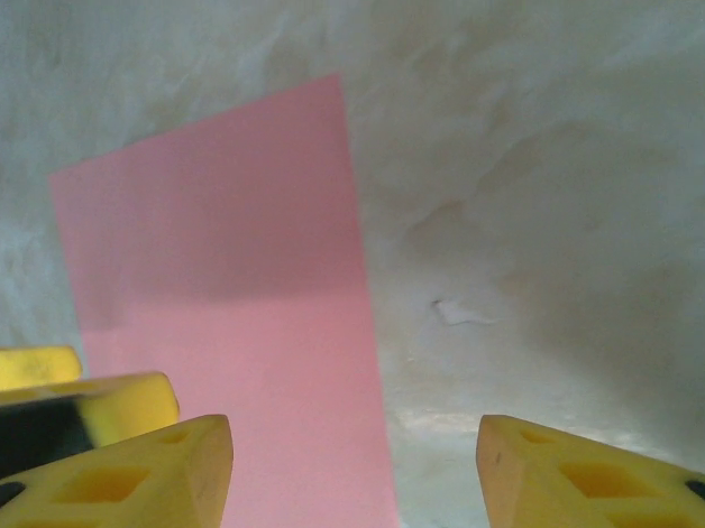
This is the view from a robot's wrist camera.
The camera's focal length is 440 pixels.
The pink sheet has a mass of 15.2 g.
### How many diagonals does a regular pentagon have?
Five diagonals

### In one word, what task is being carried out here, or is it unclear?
Unclear

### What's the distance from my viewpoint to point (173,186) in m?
0.181

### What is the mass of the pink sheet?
The pink sheet has a mass of 15.2 g.

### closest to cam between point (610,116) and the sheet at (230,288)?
point (610,116)

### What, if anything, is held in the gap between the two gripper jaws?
Nothing visible

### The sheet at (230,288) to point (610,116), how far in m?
0.136

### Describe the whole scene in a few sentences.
A flat pink sheet lies on a mottled grey-beige surface, with a shadow falling across its upper part. Two yellow gripper jaws reach in from the bottom corners, with an open gap between them. At the left edge there is also a partly visible yellow and black object.

